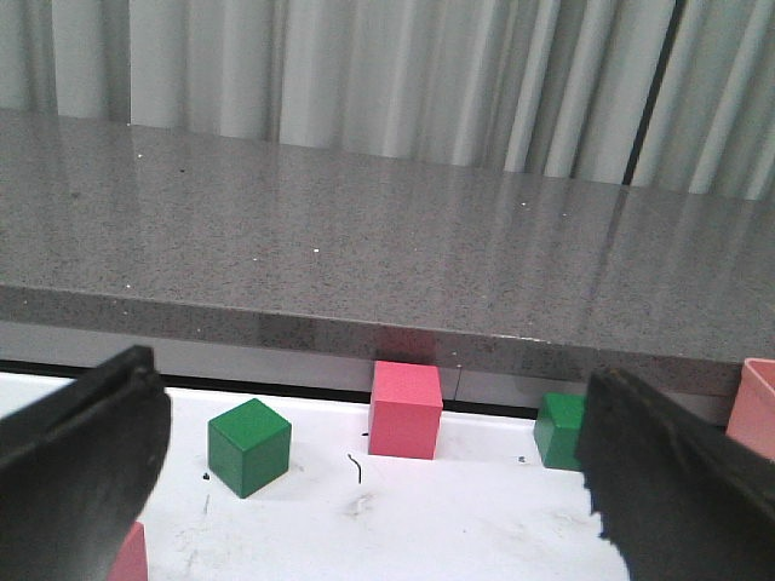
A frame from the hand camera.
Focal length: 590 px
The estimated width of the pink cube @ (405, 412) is 2.3 inches.
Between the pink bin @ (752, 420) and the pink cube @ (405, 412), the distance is 12.5 inches.
